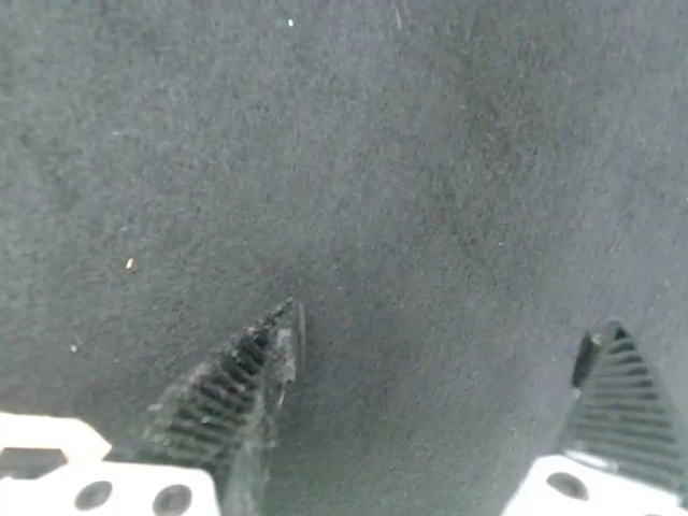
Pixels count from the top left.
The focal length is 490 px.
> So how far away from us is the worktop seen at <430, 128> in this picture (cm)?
It's 13.2 cm away.
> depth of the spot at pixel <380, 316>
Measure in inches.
The depth is 5.7 in.
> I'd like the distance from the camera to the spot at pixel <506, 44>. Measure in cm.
About 13.3 cm.
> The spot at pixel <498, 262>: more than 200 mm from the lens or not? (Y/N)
N
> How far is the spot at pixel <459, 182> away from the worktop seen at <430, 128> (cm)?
Around 1.8 cm.
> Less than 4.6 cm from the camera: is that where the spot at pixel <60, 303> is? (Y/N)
N
